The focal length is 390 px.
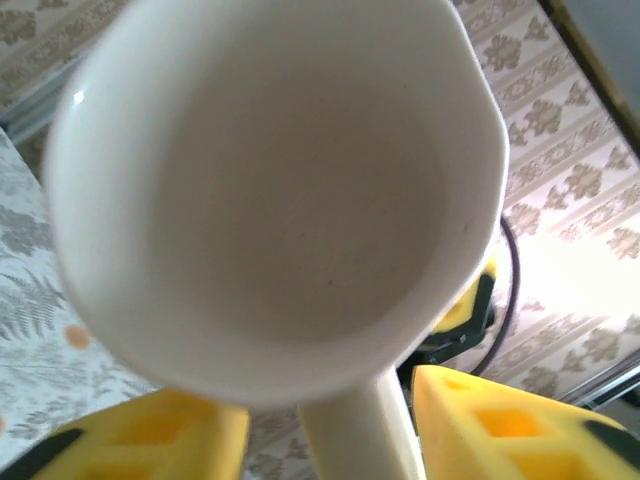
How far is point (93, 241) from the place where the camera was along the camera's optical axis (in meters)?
0.071

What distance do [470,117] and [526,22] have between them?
0.797 metres

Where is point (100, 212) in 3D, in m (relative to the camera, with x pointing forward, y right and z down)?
(0.073, -0.042, -0.005)

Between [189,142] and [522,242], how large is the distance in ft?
2.447

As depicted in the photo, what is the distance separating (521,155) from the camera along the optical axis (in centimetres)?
71.5

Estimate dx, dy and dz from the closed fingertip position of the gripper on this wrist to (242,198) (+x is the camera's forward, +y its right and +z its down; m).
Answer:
(0.021, -0.026, -0.047)

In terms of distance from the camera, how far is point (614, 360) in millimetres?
729

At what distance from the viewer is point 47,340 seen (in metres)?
0.505

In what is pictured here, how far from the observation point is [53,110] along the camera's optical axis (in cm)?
72.9

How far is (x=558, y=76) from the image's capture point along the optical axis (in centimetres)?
70.6

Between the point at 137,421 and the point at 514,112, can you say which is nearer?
the point at 137,421

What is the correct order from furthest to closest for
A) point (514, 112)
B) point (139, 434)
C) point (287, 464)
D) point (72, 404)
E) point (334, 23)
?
point (287, 464), point (514, 112), point (72, 404), point (334, 23), point (139, 434)

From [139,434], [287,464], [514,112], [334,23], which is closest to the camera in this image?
[139,434]

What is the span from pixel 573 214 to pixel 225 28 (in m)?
0.797

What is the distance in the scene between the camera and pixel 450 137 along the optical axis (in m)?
0.094

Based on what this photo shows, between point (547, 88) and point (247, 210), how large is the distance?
0.782m

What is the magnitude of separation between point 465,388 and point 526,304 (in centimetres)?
74.8

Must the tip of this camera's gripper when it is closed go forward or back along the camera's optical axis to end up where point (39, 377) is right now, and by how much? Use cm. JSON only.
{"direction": "forward", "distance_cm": 37.0}

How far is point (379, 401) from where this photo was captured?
7.9cm

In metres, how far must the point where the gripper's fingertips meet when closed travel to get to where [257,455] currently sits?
0.781

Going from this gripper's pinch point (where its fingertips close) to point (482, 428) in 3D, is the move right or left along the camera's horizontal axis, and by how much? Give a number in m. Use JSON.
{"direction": "right", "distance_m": 0.024}

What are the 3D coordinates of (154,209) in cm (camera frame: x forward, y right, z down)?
(8.9, -3.9, -0.7)

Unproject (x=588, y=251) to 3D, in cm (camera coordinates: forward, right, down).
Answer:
(71.9, 49.4, 2.0)

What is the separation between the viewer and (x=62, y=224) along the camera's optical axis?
0.066 metres

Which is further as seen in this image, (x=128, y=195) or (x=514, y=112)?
(x=514, y=112)

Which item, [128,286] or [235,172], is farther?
[235,172]
